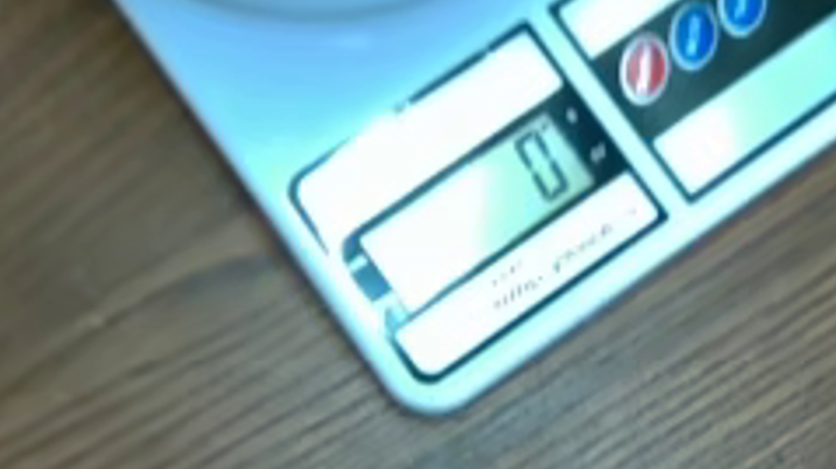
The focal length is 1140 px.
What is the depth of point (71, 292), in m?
0.272
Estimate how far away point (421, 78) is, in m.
0.257
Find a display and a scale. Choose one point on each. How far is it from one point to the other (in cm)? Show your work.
Display: at (526, 176), depth ≈ 25.6 cm
Scale: at (508, 78), depth ≈ 25.8 cm
Offset across the image ≈ 2.3 cm
Depth offset = 25.8 - 25.6 = 0.2 cm
Distance = √(offset across the image² + depth offset²) = √(2.3² + 0.2²) = 2.3 cm
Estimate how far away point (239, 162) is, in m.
0.255
